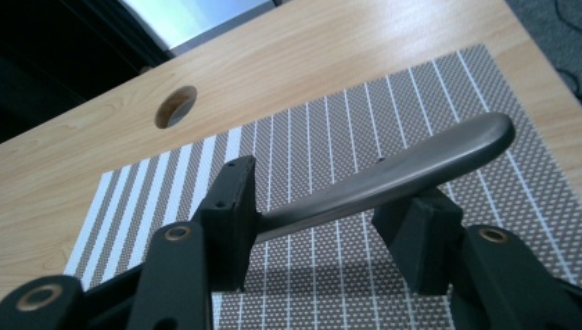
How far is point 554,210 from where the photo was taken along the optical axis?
0.343 ft

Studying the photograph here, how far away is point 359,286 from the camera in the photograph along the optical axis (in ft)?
0.397

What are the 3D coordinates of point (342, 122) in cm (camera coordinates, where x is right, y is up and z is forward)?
(2.9, 2.4, 16.8)

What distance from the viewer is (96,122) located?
330mm

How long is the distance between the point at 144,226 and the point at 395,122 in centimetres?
17.0

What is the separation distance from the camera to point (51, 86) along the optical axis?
1288 millimetres

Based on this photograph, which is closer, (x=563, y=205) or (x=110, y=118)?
(x=563, y=205)

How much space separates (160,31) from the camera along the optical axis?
1.726 m

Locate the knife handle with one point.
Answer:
(413,171)

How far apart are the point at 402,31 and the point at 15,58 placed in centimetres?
156.1

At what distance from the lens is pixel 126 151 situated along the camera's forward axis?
0.265m

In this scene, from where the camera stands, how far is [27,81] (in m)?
1.253

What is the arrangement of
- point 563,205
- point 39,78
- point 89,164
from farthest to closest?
point 39,78 > point 89,164 > point 563,205

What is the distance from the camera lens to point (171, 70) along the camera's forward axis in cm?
31.0

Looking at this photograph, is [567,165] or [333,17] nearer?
[567,165]

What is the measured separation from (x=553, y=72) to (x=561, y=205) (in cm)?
6.2

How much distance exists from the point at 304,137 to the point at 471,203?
91 millimetres

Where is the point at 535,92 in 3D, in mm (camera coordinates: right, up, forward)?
(105, 31, 128)
